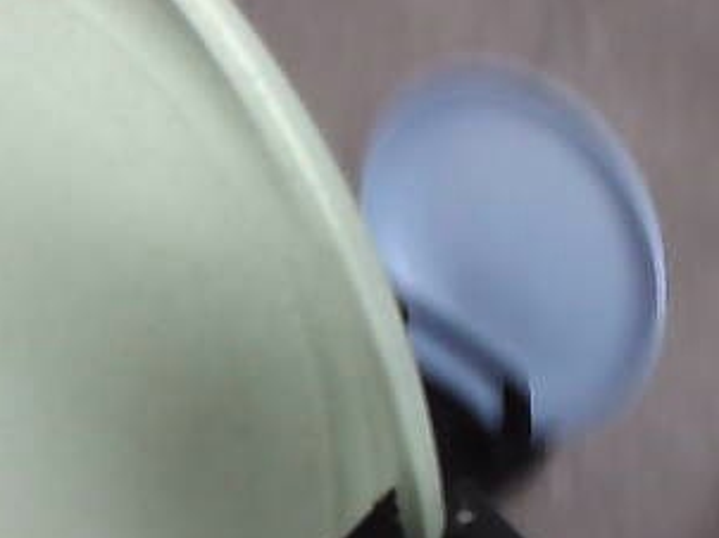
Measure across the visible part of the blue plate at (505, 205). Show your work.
Real size ≈ 19.5 cm
Opposite edges: (457, 68), (586, 424)
Apparent size = √((586 − 457)² + (424 − 68)²) = 379 px
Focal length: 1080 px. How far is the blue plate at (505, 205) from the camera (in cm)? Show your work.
Depth = focal length × real size ÷ apparent size = 1080 × 19.5 ÷ 379 = 55.6 cm
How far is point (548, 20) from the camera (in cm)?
79.2
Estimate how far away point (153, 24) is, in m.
0.135
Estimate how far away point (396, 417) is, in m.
0.115
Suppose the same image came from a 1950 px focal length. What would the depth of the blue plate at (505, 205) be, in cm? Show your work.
Depth = focal length × real size ÷ apparent size = 1950 × 19.5 ÷ 379 = 100.3 cm
